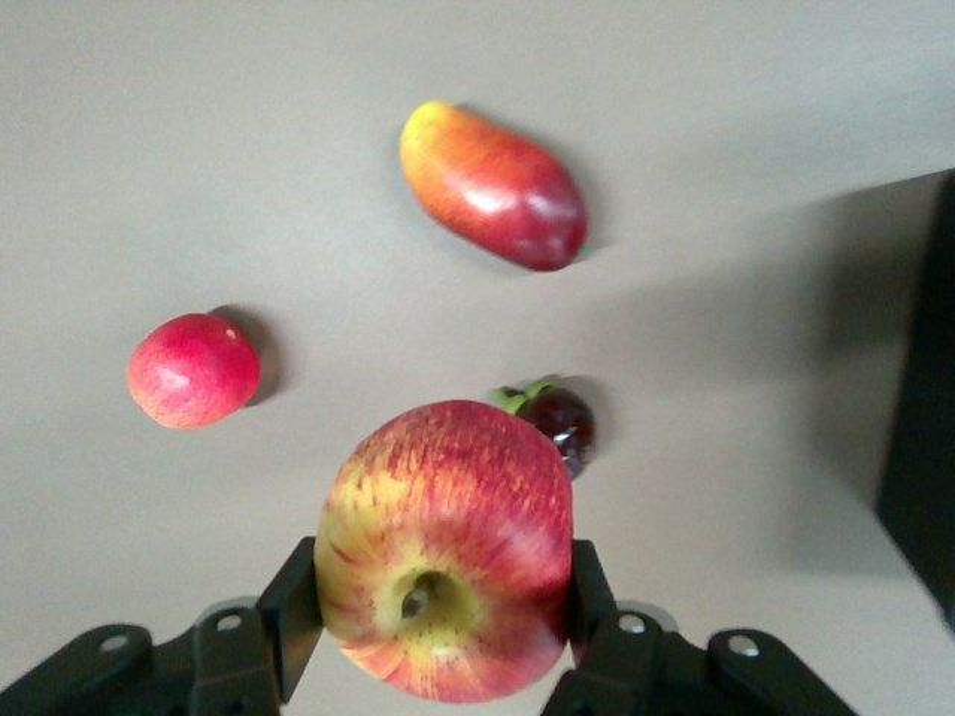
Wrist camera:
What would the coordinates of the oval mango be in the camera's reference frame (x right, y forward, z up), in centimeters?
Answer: (0.6, 30.4, 9.5)
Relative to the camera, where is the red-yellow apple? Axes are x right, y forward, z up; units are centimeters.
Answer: (-0.8, 13.0, -4.2)
